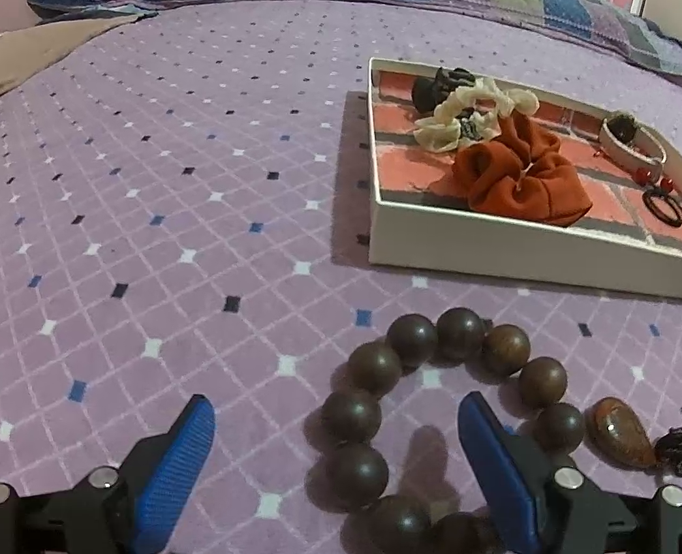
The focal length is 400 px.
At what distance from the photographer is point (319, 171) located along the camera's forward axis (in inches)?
9.44

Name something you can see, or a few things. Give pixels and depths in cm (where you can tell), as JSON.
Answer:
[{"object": "brown wooden bead bracelet", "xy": [412, 340]}, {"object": "amber pendant", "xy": [617, 432], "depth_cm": 12.0}]

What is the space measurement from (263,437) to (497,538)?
81 millimetres

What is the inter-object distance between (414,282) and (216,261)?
0.296ft

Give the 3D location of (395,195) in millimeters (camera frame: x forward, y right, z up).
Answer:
(225, 31, 47)

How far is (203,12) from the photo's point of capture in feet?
2.18

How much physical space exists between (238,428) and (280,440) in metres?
0.01

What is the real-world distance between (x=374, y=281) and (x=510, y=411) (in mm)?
81

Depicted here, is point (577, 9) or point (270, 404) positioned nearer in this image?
point (270, 404)

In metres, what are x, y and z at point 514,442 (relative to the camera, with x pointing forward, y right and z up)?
(0.084, 0.042, -0.039)

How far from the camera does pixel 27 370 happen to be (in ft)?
0.41

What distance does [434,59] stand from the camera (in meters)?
0.45

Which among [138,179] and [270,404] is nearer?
[270,404]

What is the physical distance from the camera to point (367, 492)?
10.1 centimetres

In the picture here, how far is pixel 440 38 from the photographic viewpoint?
0.55m

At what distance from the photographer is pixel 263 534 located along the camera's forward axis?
3.97 inches

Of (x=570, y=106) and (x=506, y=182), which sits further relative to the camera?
(x=570, y=106)

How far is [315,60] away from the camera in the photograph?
0.42 meters
